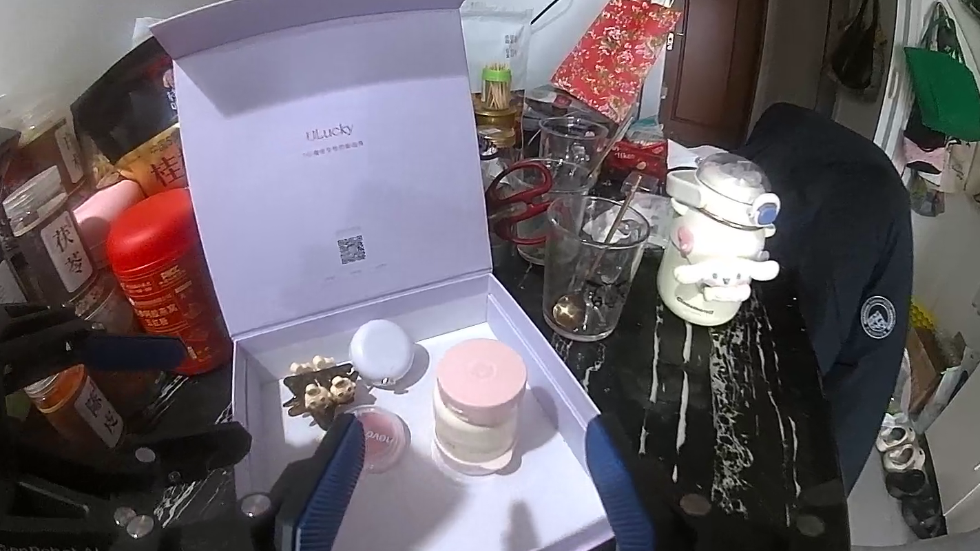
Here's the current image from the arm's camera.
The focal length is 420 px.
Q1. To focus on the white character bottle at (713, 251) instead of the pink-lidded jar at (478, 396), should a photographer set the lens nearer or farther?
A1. farther

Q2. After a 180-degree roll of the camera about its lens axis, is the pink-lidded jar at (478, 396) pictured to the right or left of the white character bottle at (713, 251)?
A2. right

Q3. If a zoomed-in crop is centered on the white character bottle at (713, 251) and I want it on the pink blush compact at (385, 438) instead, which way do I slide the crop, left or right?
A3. left

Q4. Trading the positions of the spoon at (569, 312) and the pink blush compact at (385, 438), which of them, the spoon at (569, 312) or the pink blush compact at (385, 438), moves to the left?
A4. the spoon

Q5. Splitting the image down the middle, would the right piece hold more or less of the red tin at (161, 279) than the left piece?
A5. less

